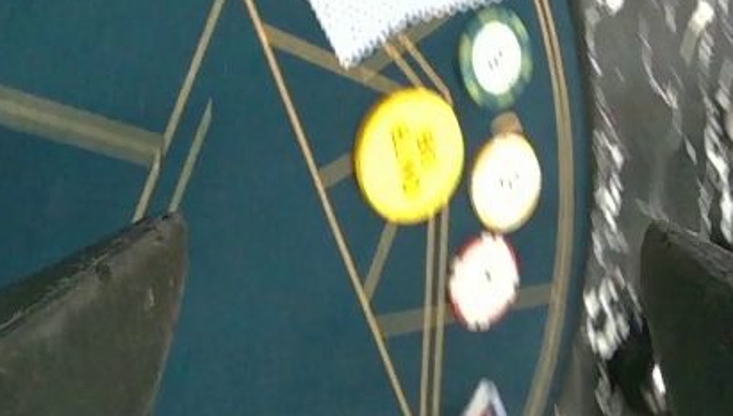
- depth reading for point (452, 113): 32cm
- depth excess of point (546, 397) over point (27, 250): 16cm
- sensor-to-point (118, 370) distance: 12cm
